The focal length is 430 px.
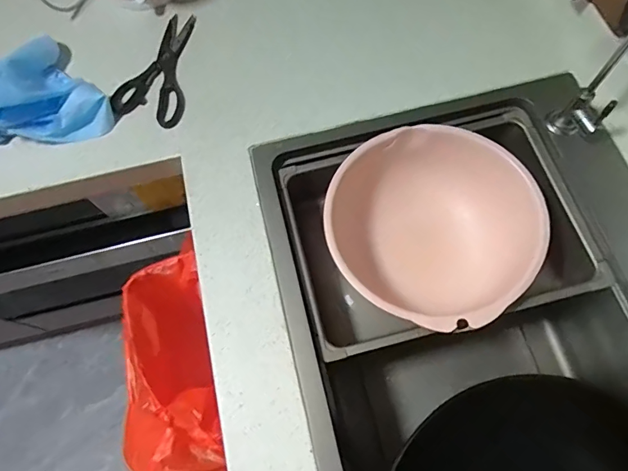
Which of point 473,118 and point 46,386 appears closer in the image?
point 473,118

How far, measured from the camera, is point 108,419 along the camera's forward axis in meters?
1.23

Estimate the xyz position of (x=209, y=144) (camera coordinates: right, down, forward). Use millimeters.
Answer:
(-149, -130, 617)

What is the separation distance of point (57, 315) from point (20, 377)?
14.63 inches

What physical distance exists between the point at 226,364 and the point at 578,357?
482mm

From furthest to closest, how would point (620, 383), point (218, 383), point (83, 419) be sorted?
point (83, 419), point (620, 383), point (218, 383)

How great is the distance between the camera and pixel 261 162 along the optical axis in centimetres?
58.9

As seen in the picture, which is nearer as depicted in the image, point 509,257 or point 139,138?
point 509,257

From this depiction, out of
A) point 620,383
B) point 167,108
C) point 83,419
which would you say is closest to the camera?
point 620,383

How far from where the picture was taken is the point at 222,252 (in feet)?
1.75

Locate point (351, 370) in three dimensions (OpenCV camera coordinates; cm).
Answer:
(5.5, 19.6, 62.9)

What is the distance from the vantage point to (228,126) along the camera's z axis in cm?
62.6

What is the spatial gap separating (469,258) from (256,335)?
0.30m

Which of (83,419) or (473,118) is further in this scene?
(83,419)

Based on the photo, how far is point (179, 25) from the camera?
28.62 inches

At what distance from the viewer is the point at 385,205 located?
1.905ft

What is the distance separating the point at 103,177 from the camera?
0.60 metres

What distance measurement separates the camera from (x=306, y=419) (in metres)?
0.45

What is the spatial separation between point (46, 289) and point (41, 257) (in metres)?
0.31

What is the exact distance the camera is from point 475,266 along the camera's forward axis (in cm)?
57.1

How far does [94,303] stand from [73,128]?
0.62 meters

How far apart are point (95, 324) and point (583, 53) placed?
144.5 centimetres

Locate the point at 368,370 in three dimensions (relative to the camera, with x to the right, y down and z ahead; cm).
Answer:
(8.0, 19.9, 63.4)
